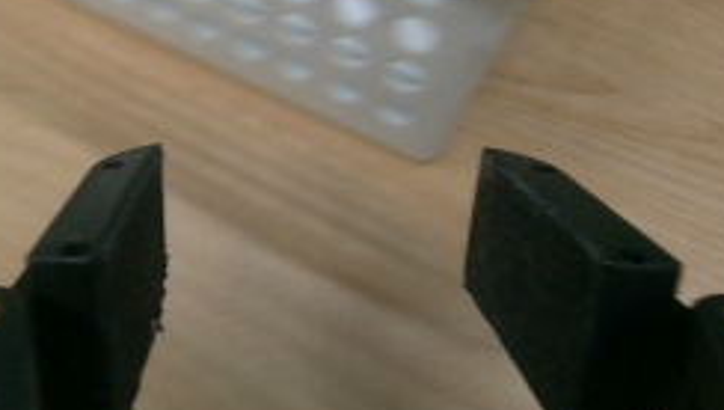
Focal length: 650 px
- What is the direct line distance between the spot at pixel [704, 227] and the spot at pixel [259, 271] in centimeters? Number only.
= 12
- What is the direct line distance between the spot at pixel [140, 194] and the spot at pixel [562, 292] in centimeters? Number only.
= 5
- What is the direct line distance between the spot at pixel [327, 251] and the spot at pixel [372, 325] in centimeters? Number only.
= 2
